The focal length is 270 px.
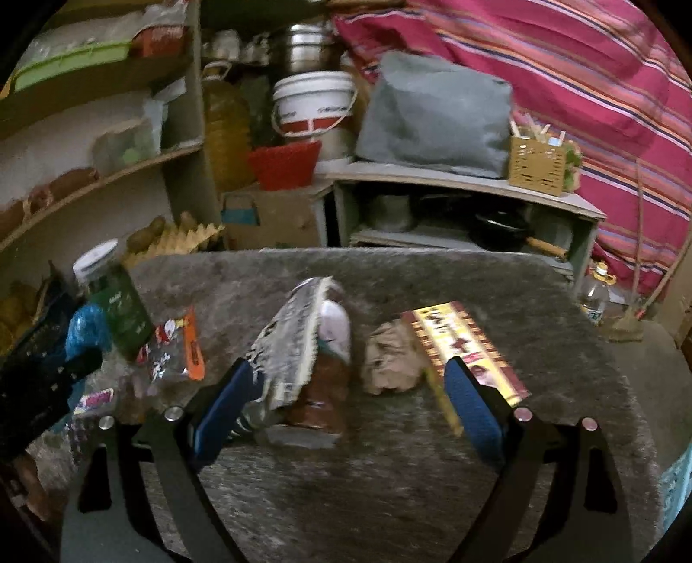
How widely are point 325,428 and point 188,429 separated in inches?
3.47

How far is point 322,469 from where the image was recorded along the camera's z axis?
0.14m

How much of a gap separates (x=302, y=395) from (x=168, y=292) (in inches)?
11.77

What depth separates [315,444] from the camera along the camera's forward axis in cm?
14.3

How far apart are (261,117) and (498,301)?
1043mm

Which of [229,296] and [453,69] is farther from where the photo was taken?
[453,69]

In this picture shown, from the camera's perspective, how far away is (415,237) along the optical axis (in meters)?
0.78

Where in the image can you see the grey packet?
[289,338]

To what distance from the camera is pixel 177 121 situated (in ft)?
1.90

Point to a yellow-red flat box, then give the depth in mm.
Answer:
(467,346), 195 mm

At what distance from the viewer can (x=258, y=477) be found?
135 millimetres

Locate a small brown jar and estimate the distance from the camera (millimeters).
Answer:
[325, 381], 158 millimeters

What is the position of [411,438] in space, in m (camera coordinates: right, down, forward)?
(0.044, 0.105, 0.156)

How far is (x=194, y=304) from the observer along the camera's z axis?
30.2 centimetres

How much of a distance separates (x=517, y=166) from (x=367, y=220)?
48.4 centimetres

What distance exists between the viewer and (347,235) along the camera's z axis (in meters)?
0.78

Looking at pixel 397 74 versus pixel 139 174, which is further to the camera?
pixel 139 174

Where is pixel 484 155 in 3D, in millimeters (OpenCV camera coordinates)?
(359, -337, 571)

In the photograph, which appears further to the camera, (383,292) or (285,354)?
(383,292)

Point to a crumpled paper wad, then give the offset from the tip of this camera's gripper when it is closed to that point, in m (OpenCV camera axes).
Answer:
(389, 359), offset (0.028, 0.015, 0.045)

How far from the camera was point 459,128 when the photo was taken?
0.56 metres
